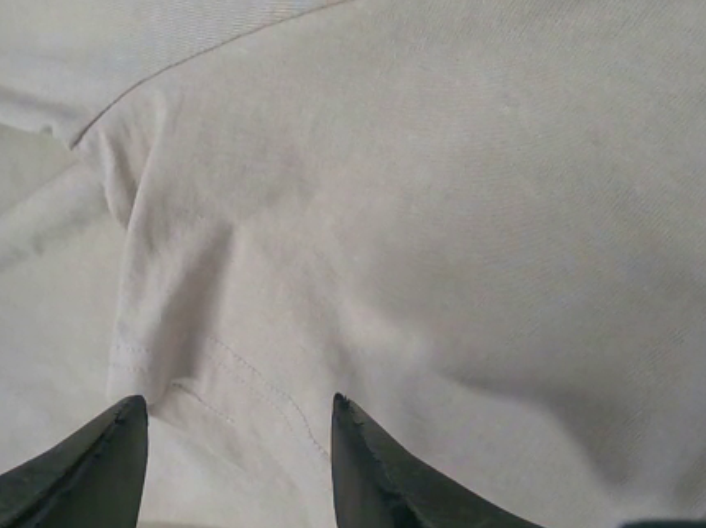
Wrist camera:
Operator: How far in front of the end effector tip, along its axis, is the cloth at x=445, y=182? Round it.
Robot: approximately 0.05 meters
Operator: Need the left-right offset of the cloth at x=445, y=182 wrt the fingertips. Round it.
Robot: 0.05 meters right
